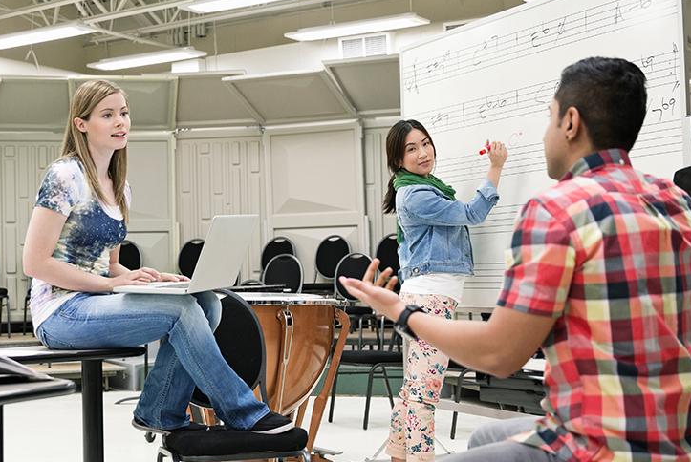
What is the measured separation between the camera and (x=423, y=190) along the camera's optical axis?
12.9 feet

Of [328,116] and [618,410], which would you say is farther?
[328,116]

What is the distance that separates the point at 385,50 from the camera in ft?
44.1

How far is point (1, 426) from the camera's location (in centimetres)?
226

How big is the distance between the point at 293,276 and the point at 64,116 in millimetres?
3638

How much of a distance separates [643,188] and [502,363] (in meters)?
0.39

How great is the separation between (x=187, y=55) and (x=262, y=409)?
10.9 m

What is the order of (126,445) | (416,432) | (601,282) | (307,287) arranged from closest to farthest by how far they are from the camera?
(601,282) → (416,432) → (126,445) → (307,287)

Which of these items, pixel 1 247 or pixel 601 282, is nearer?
pixel 601 282

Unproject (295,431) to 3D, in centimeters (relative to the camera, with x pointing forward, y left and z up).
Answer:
(302, 15, -61)

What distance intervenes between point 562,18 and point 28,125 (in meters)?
8.19

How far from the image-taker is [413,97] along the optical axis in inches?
187

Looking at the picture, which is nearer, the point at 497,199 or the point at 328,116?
the point at 497,199

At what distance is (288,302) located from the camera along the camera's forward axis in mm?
4152

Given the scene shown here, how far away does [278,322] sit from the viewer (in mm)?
4195

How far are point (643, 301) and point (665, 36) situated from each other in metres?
1.98

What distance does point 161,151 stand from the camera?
10813mm

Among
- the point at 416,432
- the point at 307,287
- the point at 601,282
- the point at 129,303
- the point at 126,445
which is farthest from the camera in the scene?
the point at 307,287

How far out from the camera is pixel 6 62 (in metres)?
14.5

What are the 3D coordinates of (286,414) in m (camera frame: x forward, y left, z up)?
(4.27, 0.25, -0.79)

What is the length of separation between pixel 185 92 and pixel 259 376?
293 inches

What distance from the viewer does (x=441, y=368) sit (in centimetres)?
394

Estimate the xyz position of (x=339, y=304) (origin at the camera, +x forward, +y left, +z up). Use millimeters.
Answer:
(5018, 28, -370)
